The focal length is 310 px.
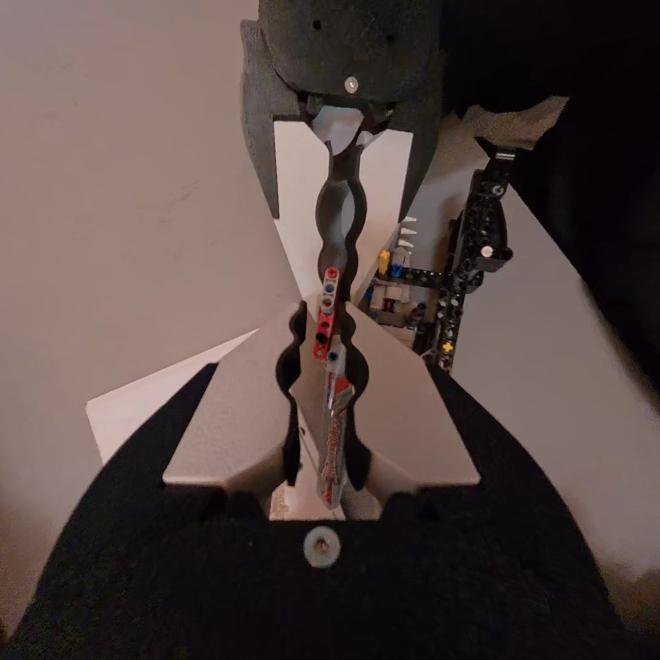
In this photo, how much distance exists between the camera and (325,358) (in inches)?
6.51

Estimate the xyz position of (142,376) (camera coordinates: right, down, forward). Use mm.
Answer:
(-125, 32, 202)

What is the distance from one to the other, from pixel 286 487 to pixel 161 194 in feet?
0.74

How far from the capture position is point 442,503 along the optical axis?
0.06 metres

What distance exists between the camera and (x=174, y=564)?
46 mm

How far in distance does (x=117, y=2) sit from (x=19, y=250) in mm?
219

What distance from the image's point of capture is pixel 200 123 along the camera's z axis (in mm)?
237

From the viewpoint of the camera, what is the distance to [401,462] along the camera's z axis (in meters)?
0.07

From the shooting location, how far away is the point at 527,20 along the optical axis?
0.20 meters

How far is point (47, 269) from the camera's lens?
0.697 ft

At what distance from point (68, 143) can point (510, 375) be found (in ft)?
1.19

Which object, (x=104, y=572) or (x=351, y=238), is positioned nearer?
(x=104, y=572)

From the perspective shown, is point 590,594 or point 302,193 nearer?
point 590,594

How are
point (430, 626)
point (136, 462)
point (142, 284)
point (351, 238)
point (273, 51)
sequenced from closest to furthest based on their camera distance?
point (430, 626) < point (136, 462) < point (273, 51) < point (351, 238) < point (142, 284)

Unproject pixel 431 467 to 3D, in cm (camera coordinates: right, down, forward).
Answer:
(2.2, 3.0, 6.6)

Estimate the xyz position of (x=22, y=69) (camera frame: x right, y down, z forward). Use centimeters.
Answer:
(-24.0, -20.3, 24.0)

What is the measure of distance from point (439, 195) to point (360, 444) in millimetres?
219

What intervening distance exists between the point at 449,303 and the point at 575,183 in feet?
0.52

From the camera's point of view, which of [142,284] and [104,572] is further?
[142,284]

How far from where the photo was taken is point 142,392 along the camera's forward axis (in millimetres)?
200

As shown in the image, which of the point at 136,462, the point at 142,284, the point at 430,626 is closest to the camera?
the point at 430,626

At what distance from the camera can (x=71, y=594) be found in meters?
0.05

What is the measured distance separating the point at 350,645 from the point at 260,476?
0.110 feet
